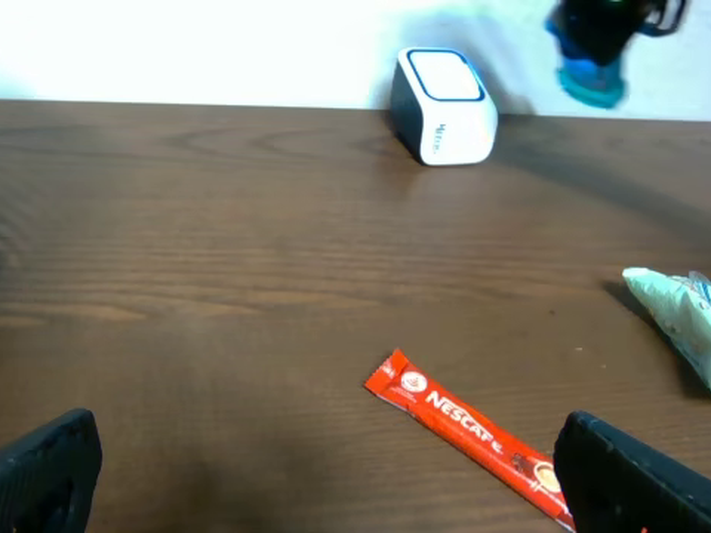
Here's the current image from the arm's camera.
the spot at pixel [363, 252] depth (from camera): 389 mm.
the white barcode scanner at [445, 126] depth (from camera): 498 mm.
the spot at pixel [419, 123] depth (from camera): 497 mm.
the spot at pixel [197, 465] depth (from camera): 236 mm.
